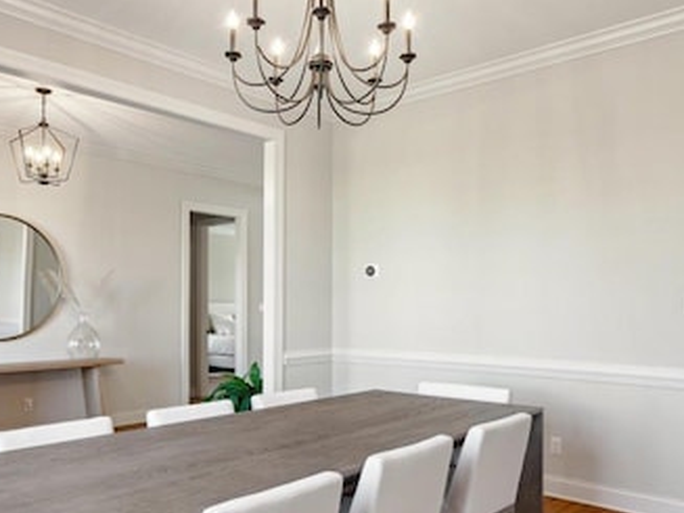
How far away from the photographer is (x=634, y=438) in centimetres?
350

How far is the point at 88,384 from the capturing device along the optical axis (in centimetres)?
531

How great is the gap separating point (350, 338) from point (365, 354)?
0.19 m

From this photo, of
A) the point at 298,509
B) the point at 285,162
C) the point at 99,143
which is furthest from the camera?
the point at 99,143

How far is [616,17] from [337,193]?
7.37 ft

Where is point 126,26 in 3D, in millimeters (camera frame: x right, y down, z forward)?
(-1176, -1246, 3524)

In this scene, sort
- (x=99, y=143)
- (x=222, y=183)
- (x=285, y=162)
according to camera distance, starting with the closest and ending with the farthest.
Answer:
(x=285, y=162), (x=99, y=143), (x=222, y=183)

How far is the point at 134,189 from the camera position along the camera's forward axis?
596 cm

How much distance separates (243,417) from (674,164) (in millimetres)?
2625

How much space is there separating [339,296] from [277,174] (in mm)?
1057

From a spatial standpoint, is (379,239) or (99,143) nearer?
(379,239)

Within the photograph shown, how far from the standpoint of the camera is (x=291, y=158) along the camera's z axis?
15.2 feet

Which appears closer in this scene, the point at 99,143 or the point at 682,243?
the point at 682,243

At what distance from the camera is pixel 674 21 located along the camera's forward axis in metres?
3.46

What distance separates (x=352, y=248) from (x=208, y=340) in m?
3.31

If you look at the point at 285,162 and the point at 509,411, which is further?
the point at 285,162

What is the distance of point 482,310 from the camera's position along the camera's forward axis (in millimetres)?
4161

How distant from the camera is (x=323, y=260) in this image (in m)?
4.83

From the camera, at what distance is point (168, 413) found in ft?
8.30

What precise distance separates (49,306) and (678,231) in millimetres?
4680

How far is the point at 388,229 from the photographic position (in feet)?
15.3

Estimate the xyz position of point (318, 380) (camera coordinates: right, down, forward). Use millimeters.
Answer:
(-176, 946, 4772)

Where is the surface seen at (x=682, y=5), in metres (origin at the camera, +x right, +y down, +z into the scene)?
(1.75, -1.28, 3.35)
